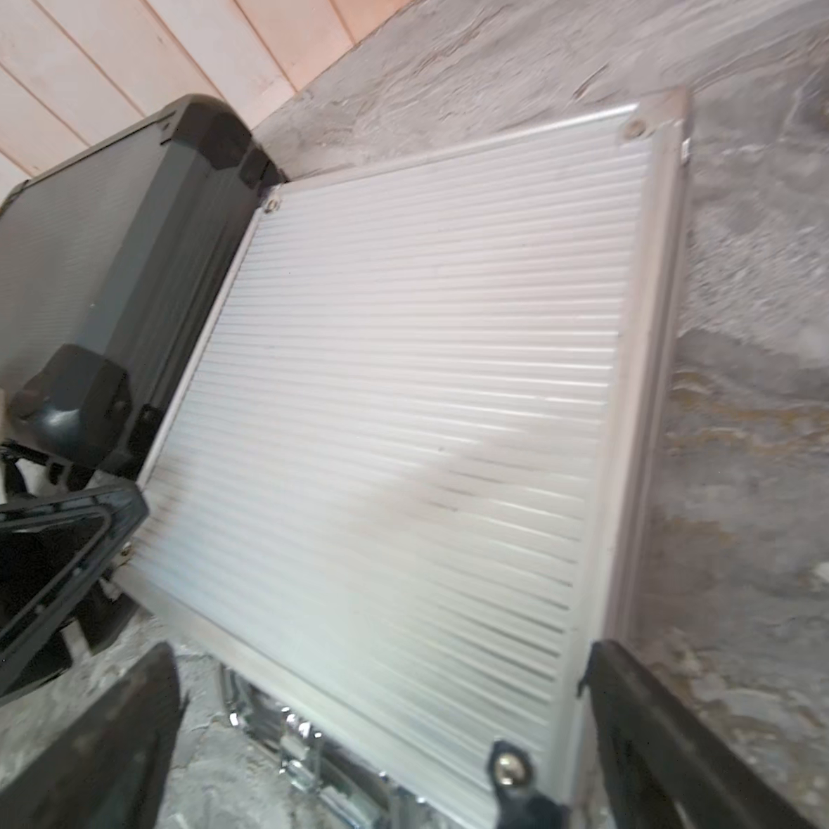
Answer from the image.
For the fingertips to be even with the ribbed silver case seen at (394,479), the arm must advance 6.8 centimetres.
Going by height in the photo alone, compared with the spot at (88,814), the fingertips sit higher.
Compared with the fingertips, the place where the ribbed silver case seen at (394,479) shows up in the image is higher.
